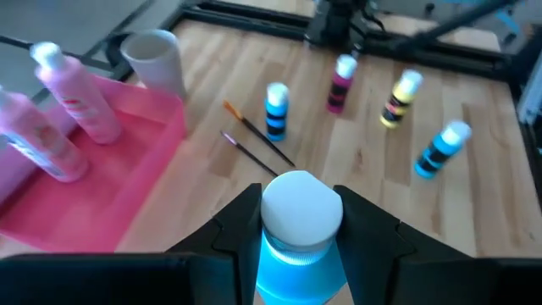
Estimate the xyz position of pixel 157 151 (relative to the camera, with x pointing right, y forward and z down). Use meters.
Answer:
(-0.163, 0.386, -0.005)

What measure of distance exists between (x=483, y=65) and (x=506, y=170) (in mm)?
249

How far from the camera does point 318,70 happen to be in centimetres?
56.7

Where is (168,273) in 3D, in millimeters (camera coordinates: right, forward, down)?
(-13, 35, 15)

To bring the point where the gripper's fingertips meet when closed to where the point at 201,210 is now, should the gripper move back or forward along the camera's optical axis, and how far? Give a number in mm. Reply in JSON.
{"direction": "forward", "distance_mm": 278}

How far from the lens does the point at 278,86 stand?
392 mm

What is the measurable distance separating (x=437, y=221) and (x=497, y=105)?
0.994ft

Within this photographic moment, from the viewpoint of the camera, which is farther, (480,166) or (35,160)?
(480,166)

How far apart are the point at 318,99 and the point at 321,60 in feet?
0.396

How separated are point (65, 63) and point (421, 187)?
1.696ft

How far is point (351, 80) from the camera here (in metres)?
0.443

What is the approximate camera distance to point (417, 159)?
44.3cm

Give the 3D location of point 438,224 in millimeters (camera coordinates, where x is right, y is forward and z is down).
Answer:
(232, 382, 97)

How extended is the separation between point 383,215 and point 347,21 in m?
0.583

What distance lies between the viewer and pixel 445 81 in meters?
0.555

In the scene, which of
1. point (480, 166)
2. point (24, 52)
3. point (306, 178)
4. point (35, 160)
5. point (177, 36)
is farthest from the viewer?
point (24, 52)

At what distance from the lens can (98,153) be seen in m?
0.439

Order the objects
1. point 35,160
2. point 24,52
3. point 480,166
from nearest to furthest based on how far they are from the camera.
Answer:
point 35,160 < point 480,166 < point 24,52

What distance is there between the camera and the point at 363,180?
1.376 feet

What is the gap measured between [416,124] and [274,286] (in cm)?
47.8

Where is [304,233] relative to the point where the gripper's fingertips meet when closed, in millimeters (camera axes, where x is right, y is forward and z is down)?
(-1, -27, 4)

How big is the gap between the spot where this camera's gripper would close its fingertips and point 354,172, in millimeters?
340

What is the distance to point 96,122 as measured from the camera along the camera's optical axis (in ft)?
1.334

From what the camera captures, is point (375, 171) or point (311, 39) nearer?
point (375, 171)

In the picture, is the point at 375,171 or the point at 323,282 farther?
the point at 375,171

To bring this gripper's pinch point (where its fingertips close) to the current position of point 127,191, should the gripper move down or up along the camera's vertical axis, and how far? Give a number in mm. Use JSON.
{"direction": "down", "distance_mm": 26}

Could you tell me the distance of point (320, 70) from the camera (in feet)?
1.861
